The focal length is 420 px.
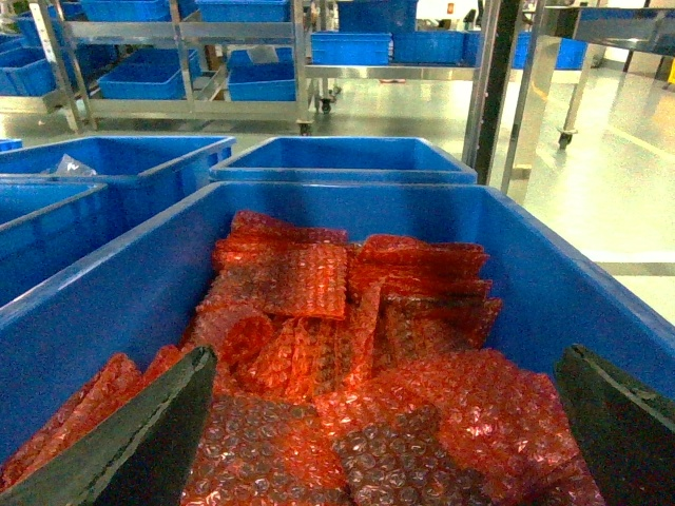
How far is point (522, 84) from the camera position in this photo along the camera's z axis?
0.738m

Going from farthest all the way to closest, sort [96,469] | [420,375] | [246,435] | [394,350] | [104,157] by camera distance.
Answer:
[104,157] → [394,350] → [420,375] → [246,435] → [96,469]

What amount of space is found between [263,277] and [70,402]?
0.678ft

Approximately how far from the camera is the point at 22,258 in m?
0.388

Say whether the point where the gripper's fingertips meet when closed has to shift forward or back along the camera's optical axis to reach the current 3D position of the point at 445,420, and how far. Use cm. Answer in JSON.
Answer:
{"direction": "forward", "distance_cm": 13.7}

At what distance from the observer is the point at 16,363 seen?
0.703ft

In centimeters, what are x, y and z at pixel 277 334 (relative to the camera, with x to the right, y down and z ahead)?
(-5.3, 5.8, 34.1)

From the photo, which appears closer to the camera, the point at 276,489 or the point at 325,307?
the point at 276,489

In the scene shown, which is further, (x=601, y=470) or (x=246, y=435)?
(x=246, y=435)

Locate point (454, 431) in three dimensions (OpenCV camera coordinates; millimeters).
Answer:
(60, 93, 232)

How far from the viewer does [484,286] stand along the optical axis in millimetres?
439

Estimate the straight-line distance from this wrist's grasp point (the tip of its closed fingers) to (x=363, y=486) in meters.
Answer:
0.135

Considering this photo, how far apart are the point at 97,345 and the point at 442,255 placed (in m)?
0.320

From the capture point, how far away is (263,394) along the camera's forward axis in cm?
27.7

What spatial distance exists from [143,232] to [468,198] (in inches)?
14.28

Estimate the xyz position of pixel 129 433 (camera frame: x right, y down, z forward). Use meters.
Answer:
(-0.035, 0.028, 0.069)

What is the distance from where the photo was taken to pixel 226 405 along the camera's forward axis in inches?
10.03

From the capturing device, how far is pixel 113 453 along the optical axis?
6.5 cm

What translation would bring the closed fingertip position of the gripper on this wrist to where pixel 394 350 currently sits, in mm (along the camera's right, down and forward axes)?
(33, 50, 250)

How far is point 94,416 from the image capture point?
0.234m

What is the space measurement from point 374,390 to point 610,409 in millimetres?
192

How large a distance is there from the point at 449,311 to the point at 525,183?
0.485 m

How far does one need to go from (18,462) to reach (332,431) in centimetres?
15.8

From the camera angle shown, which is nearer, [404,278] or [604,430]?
[604,430]

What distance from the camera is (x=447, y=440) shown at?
0.227 metres

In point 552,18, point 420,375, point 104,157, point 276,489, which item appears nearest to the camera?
point 276,489

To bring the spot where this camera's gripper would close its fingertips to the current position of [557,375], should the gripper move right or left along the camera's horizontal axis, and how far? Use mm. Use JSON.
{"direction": "right", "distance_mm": 43}
